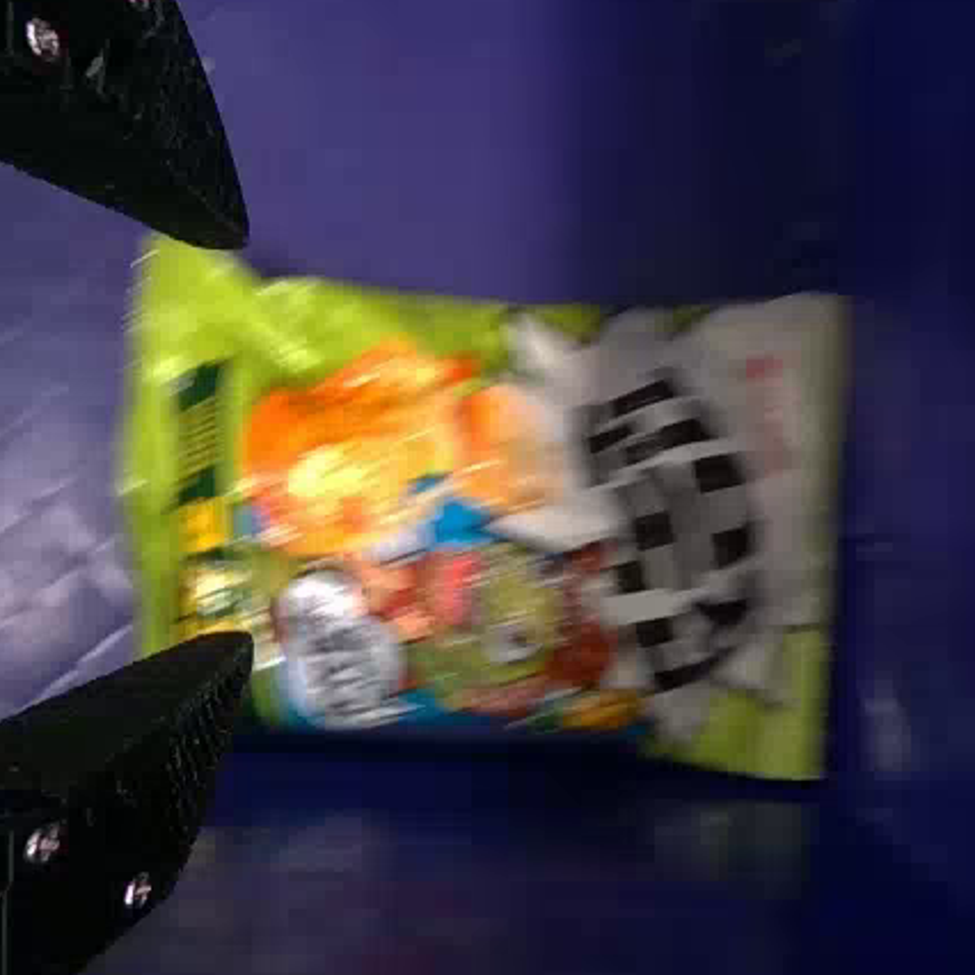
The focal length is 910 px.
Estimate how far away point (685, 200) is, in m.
0.352
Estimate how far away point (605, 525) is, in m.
0.291
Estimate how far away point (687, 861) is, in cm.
26.0
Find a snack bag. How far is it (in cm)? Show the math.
Pixel: (477, 516)
Edges: (123, 480), (833, 539)
Span in pixels = √((833 − 123)² + (539 − 480)²) = 712 px
Physical span ≈ 24.2 cm
Distance from the camera = focal length × physical span ÷ span in pixels = 910 × 24.2 ÷ 712 = 30.9 cm
